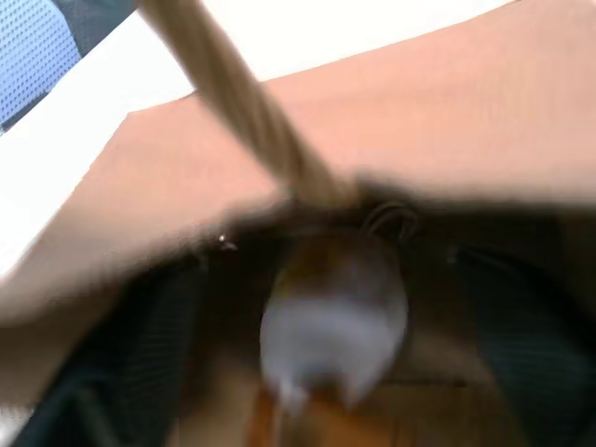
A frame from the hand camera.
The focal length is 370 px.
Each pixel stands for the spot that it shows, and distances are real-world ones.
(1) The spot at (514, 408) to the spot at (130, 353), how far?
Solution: Approx. 0.073 m.
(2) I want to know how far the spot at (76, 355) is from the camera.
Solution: Approx. 0.058 m.
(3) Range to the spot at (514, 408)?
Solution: Approx. 0.072 m.
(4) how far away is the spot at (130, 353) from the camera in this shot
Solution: Approx. 0.060 m.
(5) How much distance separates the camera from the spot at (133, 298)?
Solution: Approx. 0.065 m.
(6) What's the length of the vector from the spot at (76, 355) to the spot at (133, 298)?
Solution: Approx. 0.012 m.
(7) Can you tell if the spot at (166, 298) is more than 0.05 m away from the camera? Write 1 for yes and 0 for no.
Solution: 1
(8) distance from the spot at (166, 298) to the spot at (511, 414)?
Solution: Approx. 0.089 m.
